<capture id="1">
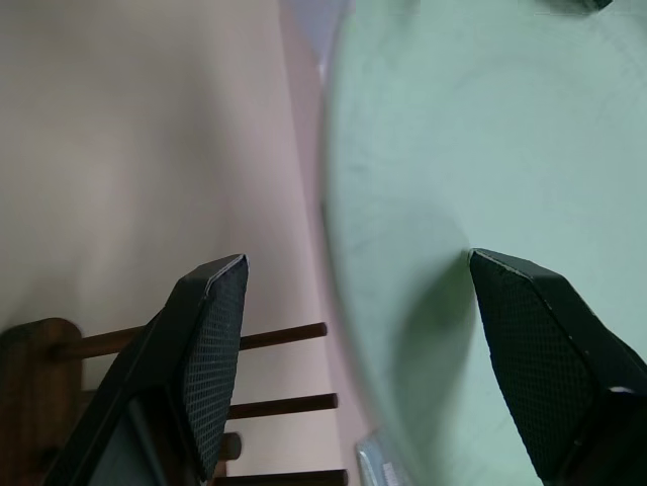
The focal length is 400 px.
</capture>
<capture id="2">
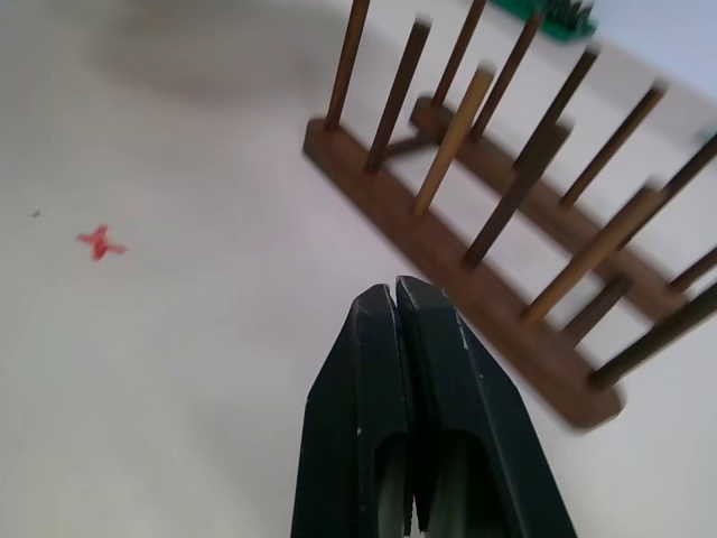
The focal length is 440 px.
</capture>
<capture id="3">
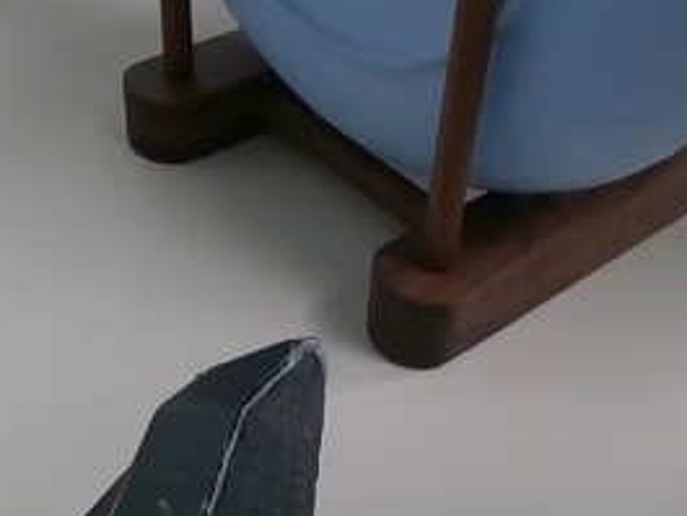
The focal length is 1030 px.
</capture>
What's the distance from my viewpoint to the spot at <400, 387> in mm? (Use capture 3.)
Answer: 223 mm
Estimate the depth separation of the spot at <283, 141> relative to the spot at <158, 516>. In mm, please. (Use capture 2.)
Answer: 140 mm
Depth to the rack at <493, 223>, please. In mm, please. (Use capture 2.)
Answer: 192 mm
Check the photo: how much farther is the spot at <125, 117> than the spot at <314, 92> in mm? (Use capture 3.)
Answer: 47 mm
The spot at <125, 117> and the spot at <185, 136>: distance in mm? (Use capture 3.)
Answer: 27 mm
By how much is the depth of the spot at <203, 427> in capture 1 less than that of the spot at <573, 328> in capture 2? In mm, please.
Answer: 161 mm
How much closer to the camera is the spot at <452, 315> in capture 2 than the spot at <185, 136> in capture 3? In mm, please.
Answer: 200 mm
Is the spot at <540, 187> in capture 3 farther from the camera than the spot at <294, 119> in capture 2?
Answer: no
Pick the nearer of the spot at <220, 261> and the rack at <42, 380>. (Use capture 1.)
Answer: the spot at <220, 261>
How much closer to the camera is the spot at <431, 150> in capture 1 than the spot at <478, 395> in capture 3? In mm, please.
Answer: 109 mm
